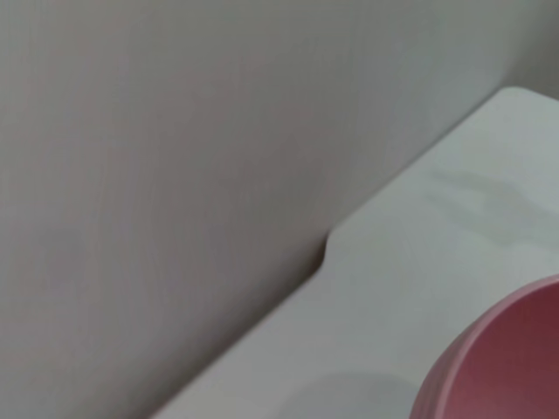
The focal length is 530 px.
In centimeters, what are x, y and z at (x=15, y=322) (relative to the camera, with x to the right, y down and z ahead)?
(-12.8, 5.5, 26.6)

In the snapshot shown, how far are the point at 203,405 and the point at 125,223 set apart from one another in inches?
5.91

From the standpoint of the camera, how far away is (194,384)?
0.38m

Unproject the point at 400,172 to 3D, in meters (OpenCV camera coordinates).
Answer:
(0.131, -0.041, 0.551)

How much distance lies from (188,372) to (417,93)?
0.31 m

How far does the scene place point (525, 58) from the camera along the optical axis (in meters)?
0.67

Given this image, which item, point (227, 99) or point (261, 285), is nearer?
point (227, 99)

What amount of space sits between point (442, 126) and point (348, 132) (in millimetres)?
199

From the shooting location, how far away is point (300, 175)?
1.320 ft

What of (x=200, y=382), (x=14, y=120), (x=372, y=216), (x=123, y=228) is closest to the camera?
(x=14, y=120)

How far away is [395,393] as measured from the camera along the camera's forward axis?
1.211 feet

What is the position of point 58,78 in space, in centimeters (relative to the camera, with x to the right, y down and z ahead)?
(-8.6, -5.3, 21.5)

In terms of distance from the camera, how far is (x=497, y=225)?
491 millimetres

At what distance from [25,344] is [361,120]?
28.7 centimetres

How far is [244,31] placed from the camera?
27.9 centimetres

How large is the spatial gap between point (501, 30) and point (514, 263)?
0.25m

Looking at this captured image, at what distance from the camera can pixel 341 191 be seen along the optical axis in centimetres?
47.2

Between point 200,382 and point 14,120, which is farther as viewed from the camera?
point 200,382

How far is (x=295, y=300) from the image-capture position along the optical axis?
0.43 metres

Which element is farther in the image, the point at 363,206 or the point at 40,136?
the point at 363,206

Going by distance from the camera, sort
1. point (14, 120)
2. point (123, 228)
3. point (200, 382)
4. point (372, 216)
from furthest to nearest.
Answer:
point (372, 216) → point (200, 382) → point (123, 228) → point (14, 120)

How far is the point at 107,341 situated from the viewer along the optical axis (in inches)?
13.05

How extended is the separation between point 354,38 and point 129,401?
0.976ft
